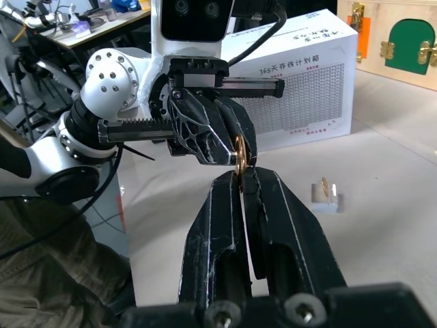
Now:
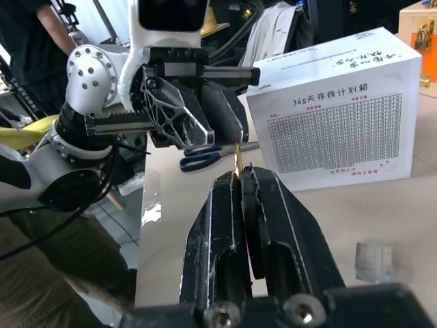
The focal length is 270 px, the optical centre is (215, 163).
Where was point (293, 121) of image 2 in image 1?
hidden
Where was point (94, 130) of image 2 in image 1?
moved
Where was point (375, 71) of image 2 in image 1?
[324, 45]
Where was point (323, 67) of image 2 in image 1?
[283, 41]
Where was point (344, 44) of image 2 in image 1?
[298, 22]
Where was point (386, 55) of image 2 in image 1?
[331, 32]
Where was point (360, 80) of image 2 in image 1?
[313, 52]
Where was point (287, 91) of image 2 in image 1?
[255, 62]
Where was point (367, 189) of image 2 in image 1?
[318, 146]
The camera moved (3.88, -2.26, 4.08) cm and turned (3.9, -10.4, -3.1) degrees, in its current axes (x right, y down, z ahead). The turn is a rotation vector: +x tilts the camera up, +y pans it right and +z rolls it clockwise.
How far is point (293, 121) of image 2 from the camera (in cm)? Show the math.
Match in image 1: hidden, so can't triangulate
Depth by eye ≈ 30.3 cm
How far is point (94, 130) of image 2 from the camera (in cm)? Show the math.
Match in image 1: it moved, so can't triangulate
Depth by eye ≈ 17.8 cm
